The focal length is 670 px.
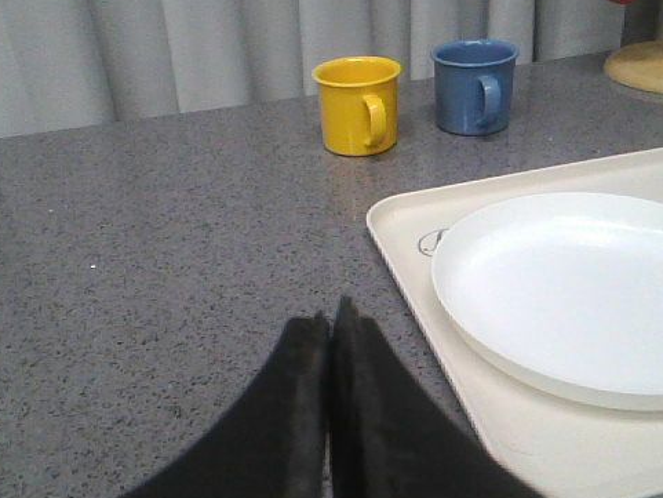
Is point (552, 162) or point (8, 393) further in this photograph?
point (552, 162)

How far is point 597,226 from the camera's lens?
452 millimetres

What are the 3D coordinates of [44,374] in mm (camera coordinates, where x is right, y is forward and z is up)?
(-157, 379, -68)

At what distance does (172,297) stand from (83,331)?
5.6cm

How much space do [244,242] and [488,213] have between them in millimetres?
171

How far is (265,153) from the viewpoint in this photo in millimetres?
616

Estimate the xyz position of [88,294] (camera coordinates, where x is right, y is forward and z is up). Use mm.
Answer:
(-156, 441, -29)

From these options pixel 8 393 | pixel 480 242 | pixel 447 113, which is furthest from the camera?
pixel 447 113

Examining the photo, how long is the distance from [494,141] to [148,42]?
0.364 metres

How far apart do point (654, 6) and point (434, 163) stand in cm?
41.5

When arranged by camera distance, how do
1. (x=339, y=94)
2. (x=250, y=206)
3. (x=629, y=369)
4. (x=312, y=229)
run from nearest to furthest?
(x=629, y=369)
(x=312, y=229)
(x=250, y=206)
(x=339, y=94)

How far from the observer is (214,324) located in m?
0.404

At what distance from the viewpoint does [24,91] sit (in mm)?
673

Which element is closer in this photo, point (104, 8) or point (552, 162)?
point (552, 162)

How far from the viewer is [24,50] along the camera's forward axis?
653 millimetres

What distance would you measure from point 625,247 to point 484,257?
9.0 cm

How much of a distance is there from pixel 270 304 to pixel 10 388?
0.148 m

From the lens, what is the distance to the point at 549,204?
1.518 ft

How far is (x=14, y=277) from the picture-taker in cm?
46.6

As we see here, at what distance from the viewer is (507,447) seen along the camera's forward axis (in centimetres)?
31.1

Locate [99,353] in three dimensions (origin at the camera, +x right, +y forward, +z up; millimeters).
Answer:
(-131, 389, -59)

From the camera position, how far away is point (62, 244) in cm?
50.0

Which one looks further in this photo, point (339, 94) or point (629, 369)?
point (339, 94)
